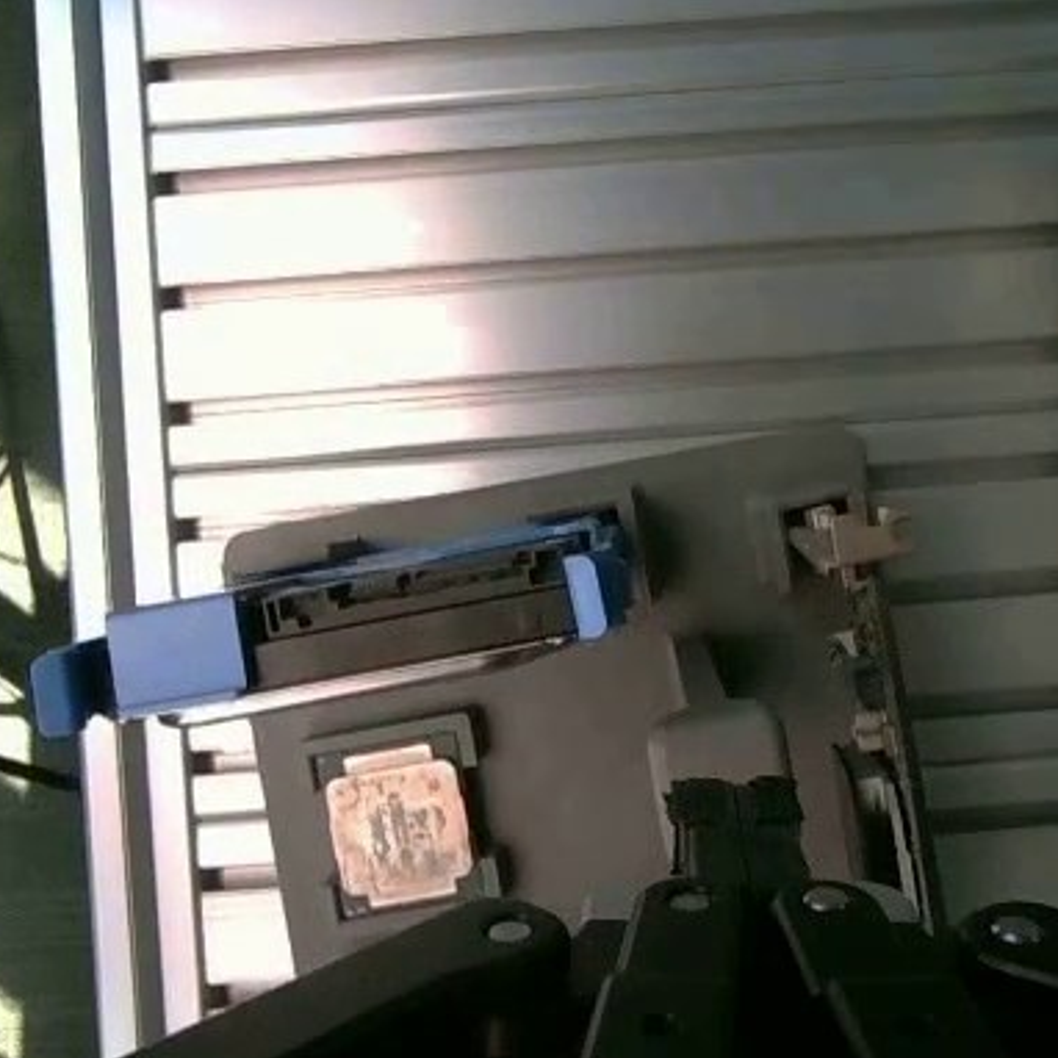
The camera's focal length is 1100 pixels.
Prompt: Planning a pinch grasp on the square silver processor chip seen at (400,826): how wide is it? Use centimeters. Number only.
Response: 4.3

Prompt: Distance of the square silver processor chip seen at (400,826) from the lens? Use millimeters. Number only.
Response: 350

